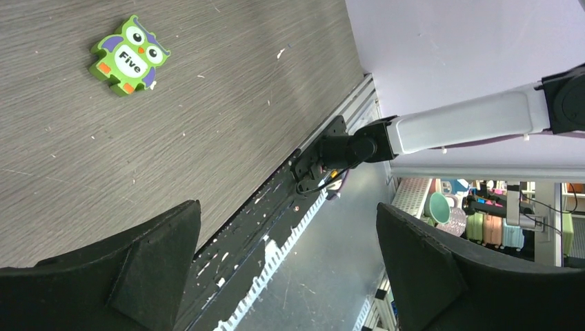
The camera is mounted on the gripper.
Hey, is the green owl-shaped block within 30 cm of your fingertips right now? (yes/no)
=> yes
